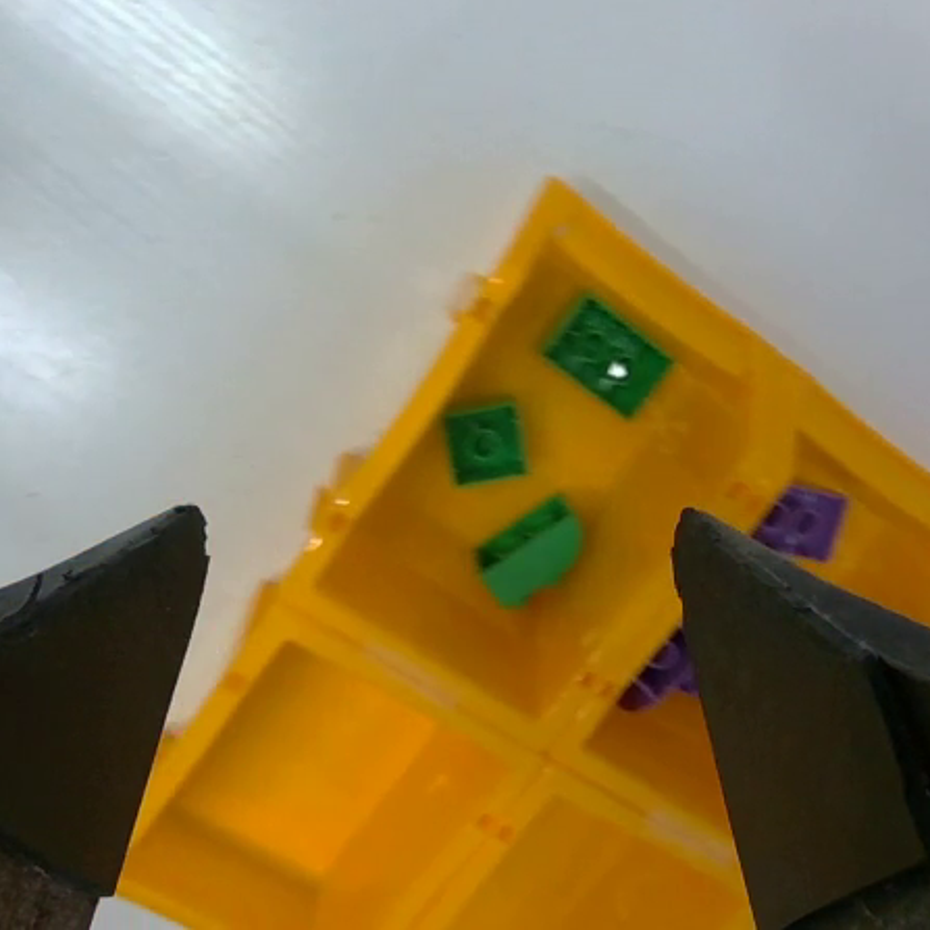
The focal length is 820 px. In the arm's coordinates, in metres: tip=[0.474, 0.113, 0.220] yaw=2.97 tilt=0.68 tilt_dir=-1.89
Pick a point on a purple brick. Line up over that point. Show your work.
Purple brick: at (804, 525)
Going straight down, the gripper lands at: (408, 405)
Error right in the image: about 0.175 m
Error up in the image: about -0.067 m
Image right, in the arm's axes = (cos(yaw), sin(yaw)) = (cos(2.97), sin(2.97)) = (-0.985, 0.171)
Image up, in the arm's axes = (-sin(yaw), cos(yaw)) = (-0.171, -0.985)
Move = error right * image right + error up * image up = 0.175 * (-0.985, 0.171) + (-0.067) * (-0.171, -0.985) = (-0.161, 0.096) m
Goal = tip + move = (0.474, 0.113) + (-0.161, 0.096) = (0.313, 0.209) m
Length of the move = sqrt((-0.161)^2 + 0.096^2) = 0.187 m
Lined up before the move (within 0.02 m)? 0.187 >= 0.02, so no
